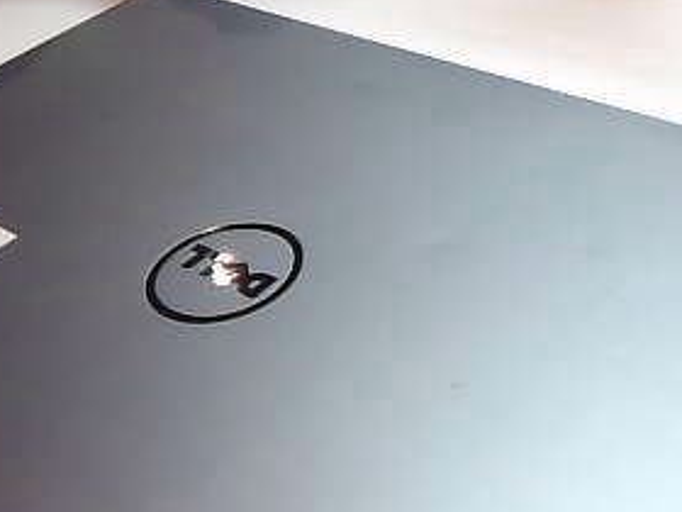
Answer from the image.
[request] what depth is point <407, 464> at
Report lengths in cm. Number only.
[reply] 23.1
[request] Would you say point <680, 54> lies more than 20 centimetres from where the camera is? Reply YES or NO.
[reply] YES
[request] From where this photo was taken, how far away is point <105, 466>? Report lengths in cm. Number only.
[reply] 24.8
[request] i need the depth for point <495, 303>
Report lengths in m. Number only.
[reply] 0.264
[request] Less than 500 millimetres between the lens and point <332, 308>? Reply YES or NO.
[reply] YES
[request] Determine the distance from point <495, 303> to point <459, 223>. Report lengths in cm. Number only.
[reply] 3.4
